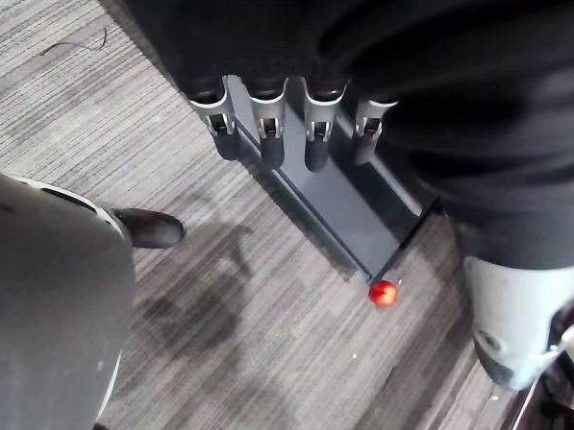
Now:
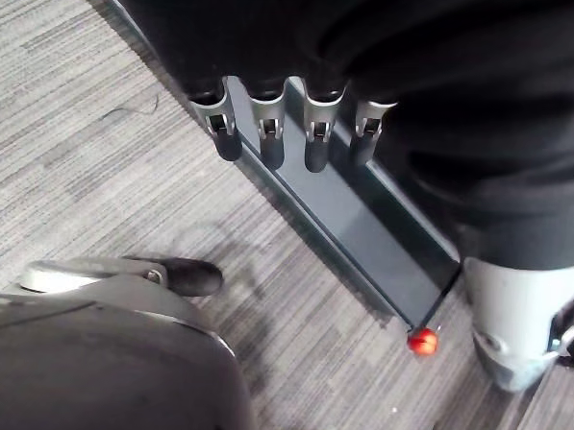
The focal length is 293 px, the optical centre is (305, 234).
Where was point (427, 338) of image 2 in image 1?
[386, 290]
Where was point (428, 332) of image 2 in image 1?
[388, 284]
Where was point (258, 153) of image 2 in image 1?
hidden
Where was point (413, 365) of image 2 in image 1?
[374, 315]
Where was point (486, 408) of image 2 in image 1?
[439, 355]
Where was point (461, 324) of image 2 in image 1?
[421, 279]
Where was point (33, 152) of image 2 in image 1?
out of view
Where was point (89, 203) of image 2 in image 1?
[33, 147]
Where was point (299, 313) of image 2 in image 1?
[264, 266]
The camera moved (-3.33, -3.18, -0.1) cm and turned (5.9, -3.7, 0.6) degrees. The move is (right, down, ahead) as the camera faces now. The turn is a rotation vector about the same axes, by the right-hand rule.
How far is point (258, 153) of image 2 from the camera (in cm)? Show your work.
Same point in image 1: hidden, so can't triangulate
Depth ≈ 48.1 cm
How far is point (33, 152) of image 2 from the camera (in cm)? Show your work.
Same point in image 1: out of view, so can't triangulate
Depth ≈ 49.1 cm
